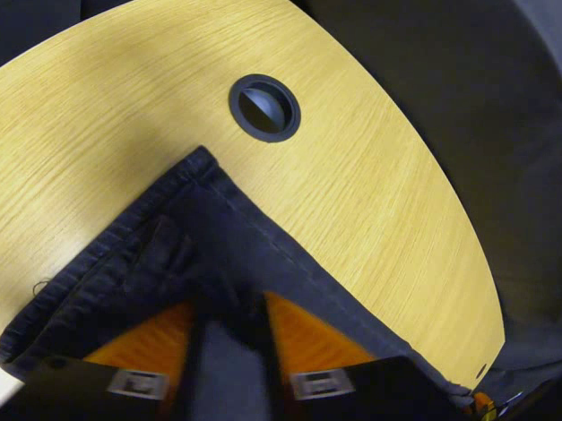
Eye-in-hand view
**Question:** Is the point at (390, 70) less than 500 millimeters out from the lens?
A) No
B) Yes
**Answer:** B

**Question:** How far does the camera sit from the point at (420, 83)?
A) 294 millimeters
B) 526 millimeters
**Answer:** A

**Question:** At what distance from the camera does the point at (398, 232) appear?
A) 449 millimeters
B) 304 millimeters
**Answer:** B

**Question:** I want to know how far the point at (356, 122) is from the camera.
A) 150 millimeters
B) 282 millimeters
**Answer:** B

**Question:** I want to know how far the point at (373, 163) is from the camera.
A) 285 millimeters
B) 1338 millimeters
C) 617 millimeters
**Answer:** A

